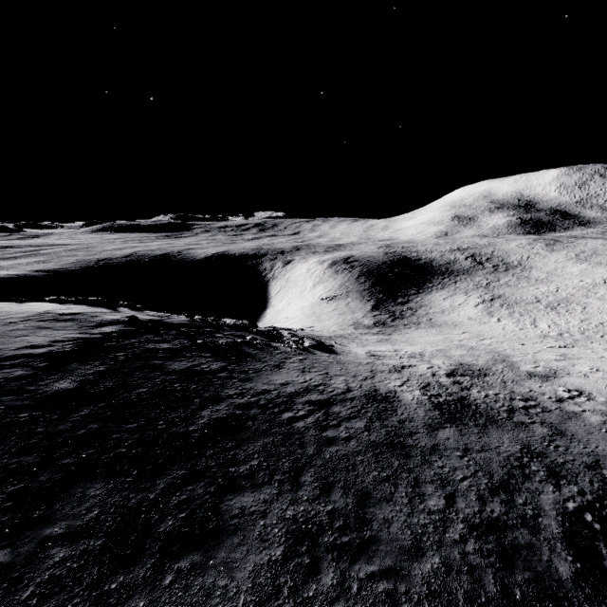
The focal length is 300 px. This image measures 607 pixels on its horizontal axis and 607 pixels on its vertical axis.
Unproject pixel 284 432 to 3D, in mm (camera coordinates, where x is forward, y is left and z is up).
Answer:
(11820, 757, -5005)

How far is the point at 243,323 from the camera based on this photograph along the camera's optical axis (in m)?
26.3

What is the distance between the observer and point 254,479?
946 centimetres

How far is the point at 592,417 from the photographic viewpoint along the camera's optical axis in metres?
16.0

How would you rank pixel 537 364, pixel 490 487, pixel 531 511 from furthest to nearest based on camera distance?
pixel 537 364
pixel 490 487
pixel 531 511

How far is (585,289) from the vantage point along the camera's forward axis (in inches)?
2098

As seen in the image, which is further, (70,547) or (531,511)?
(531,511)

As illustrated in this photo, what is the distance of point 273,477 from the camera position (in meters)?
9.66

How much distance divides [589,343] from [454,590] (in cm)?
3779

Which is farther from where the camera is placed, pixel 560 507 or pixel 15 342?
pixel 15 342

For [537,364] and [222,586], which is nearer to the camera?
[222,586]

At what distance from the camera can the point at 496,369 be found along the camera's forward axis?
2295cm

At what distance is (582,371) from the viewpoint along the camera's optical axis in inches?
885

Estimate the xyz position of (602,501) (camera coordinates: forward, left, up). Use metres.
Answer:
(10.69, -10.54, -6.96)

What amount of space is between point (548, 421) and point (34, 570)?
20.2m

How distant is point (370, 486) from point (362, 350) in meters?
17.4

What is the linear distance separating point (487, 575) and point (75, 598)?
9480 mm

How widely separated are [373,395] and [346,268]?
6356 cm

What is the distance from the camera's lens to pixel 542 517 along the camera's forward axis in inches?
385

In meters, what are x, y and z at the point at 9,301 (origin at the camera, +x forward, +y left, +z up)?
(67.75, 65.74, 0.53)

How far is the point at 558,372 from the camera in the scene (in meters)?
22.3

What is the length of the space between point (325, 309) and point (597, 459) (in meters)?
50.5

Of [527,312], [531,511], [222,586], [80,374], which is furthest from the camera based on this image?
[527,312]
